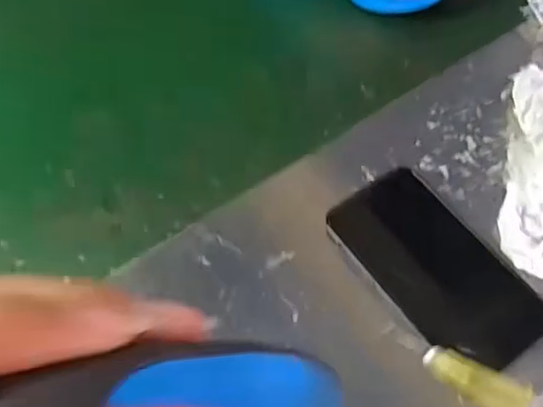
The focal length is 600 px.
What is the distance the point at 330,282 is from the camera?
1.232ft

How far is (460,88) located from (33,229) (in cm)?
33.3

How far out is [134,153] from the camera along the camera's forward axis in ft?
1.654

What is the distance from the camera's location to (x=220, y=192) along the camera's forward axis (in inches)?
18.18

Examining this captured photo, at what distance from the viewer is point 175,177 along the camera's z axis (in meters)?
0.479

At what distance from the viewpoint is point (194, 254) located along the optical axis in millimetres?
406

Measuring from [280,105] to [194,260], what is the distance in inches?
6.84

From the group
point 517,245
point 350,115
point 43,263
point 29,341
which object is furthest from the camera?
point 350,115

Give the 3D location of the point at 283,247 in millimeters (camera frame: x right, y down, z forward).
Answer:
(9, 29, 397)

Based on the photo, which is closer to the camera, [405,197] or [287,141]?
[405,197]

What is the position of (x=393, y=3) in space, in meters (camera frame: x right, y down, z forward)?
(0.111, -0.182, 0.540)

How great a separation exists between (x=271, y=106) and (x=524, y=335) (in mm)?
283

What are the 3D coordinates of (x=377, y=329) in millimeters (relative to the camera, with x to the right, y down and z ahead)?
(64, 76, 356)

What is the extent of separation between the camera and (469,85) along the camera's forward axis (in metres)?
0.454

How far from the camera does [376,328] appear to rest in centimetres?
35.6

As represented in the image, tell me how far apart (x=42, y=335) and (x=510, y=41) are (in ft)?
1.551

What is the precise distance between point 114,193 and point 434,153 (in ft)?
0.789

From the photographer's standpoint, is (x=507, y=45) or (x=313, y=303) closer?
(x=313, y=303)

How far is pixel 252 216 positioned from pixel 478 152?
0.168 meters

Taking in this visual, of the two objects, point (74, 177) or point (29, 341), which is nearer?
point (29, 341)

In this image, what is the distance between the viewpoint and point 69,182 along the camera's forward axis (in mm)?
495

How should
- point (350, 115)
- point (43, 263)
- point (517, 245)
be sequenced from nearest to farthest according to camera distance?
point (517, 245)
point (43, 263)
point (350, 115)

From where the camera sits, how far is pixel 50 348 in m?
0.108
